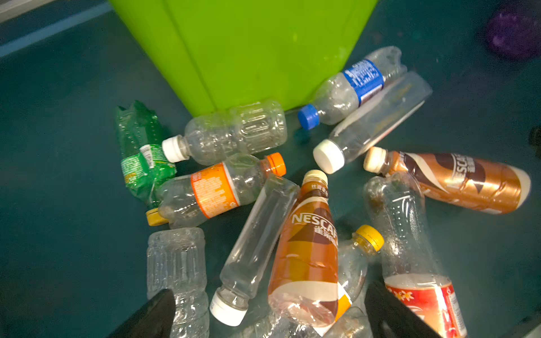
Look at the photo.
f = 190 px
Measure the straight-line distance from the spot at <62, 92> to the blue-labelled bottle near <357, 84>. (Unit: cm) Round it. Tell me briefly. Just about 46 centimeters.
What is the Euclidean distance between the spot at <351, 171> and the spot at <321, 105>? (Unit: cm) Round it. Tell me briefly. Looks like 10 centimeters.
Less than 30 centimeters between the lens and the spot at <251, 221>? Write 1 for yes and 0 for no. 1
